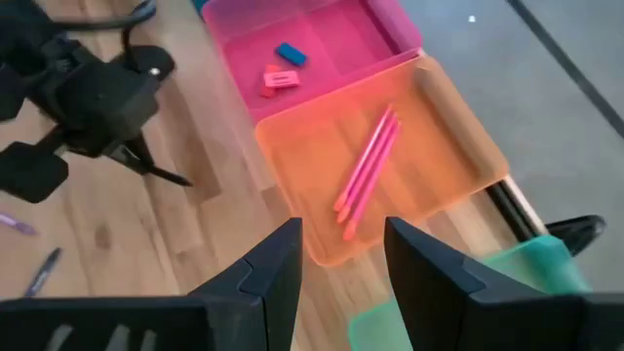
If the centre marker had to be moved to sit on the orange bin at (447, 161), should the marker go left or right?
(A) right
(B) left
(A)
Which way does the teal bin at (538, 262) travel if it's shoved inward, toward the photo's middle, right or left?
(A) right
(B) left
(B)
